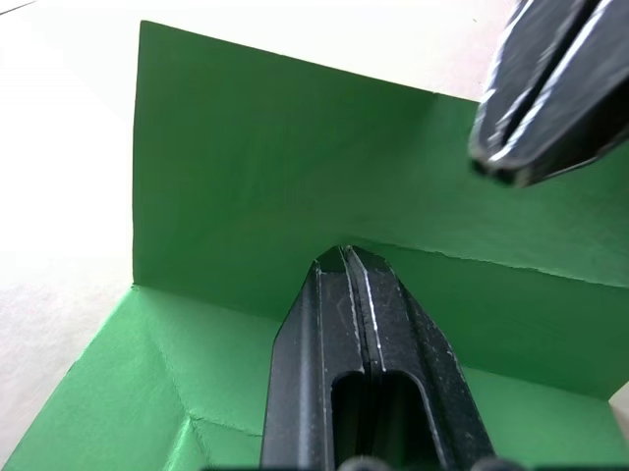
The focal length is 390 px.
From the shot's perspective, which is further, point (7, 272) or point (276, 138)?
point (7, 272)

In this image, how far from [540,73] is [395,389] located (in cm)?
4.9

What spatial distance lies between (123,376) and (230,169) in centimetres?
5.5

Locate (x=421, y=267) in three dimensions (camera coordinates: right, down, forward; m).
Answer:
(0.026, 0.008, 0.096)

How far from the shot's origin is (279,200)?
93 millimetres

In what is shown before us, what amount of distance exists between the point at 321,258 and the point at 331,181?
18 millimetres

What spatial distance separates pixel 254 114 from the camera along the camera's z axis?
0.280ft

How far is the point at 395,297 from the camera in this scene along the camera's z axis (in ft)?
0.219

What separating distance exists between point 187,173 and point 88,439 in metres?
0.061

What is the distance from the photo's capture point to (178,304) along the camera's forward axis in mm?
108

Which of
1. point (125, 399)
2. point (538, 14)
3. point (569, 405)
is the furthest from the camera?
point (569, 405)

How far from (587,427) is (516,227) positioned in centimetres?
6.3

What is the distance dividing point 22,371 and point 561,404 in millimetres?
143

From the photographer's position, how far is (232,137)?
0.288ft

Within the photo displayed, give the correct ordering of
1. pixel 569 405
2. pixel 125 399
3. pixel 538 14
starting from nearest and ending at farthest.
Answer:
pixel 538 14 < pixel 125 399 < pixel 569 405

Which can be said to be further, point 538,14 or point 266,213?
point 266,213

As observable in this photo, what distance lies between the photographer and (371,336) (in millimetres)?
60

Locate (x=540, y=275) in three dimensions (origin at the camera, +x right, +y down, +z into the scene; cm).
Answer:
(5.4, 1.0, 9.3)

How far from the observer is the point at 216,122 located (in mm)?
86

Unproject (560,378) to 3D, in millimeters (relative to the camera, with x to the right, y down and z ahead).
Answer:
(69, 40, 108)

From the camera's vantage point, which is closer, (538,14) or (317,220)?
(538,14)

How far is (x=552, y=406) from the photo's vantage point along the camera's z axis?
0.348ft

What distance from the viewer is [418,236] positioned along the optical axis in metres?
0.093
